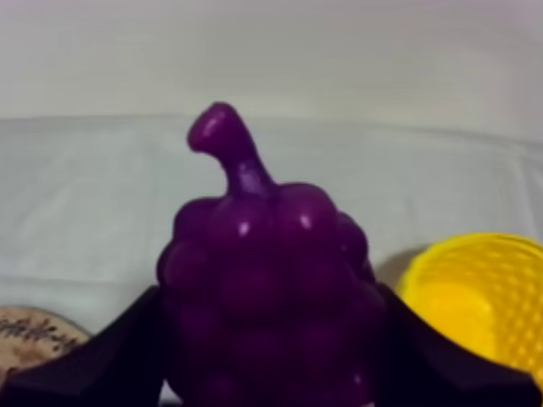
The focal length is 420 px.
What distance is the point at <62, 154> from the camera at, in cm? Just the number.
44.0

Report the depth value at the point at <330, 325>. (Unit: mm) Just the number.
97

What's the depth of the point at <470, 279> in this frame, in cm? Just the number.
39.3

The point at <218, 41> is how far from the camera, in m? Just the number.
0.392

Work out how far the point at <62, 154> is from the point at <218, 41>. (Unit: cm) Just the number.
21.9

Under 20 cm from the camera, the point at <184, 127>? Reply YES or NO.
NO.

